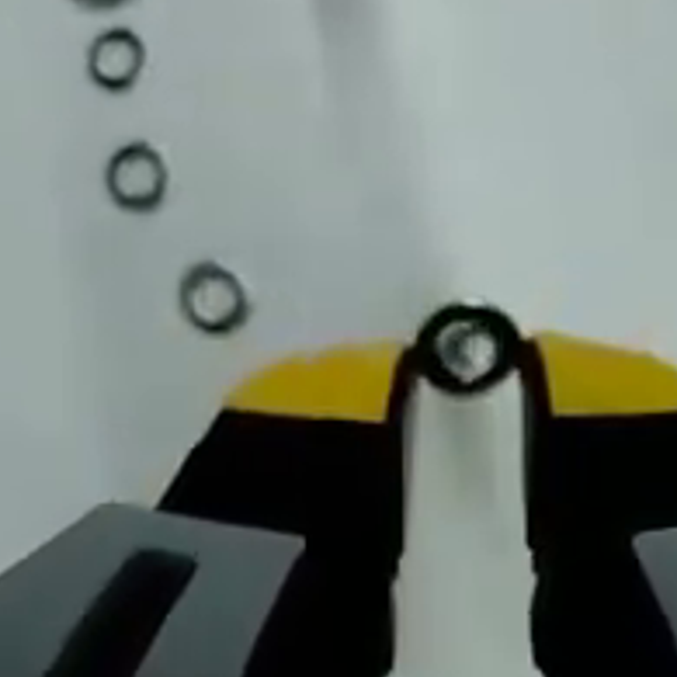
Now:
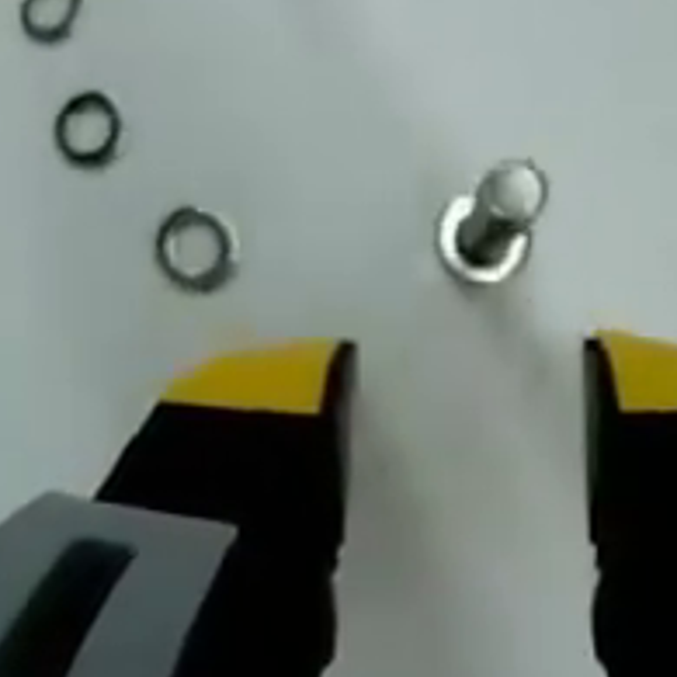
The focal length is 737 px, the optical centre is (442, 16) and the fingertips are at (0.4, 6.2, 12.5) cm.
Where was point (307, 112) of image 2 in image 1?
[333, 201]
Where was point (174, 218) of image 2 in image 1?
[200, 271]
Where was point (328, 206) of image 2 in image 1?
[338, 283]
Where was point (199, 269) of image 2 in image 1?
[218, 315]
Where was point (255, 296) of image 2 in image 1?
[263, 346]
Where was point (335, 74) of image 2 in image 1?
[363, 172]
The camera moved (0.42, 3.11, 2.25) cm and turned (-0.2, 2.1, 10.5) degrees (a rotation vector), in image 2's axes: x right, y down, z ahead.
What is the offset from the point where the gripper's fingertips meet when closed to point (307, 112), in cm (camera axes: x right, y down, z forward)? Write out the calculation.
Match in image 1: (333, 201)
Lens distortion: small
With the camera's turn undone = (333, 201) rotated by (0.2, -2.1, -10.5) degrees = (341, 219)
Shift in y = 219 - 112 = 107 px
Pixels from centre = 219 - 16 = 203 px
Depth = (focal length × move down - pixels from centre × move ahead) / shift = (737 × 3.11 - 203 × 2.25) / 107 = (2292.07 - 456.75) / 107 = 1835.32 / 107 = 17.2 cm
Right of the camera = (x - centre x) × depth / focal length = (307 - 442) × 17.2 / 737 = -3.2 cm
Down from the camera = (y - centre y) × depth / focal length = (112 - 16) × 17.2 / 737 = 2.2 cm
From the fingertips = (right, down, depth) - fingertips = (-3.2, 2.2, 17.2) - (0.4, 6.2, 12.5) = (-3.6, -4.0, 4.7) cm
Is that point where the fingertips would close? no
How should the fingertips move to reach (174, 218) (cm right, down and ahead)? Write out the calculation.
Match in image 1: (200, 271)
Lens distortion: too large to triangulate
Depth by eye ≈ 15.1 cm
Right of the camera ≈ -5.9 cm
Down from the camera ≈ 4.5 cm
From the fingertips = (right, down, depth) - fingertips = (-5.9, 4.5, 15.1) - (0.4, 6.2, 12.5) = (-6.3, -1.7, 2.6) cm
Is that point where the fingertips would close? no
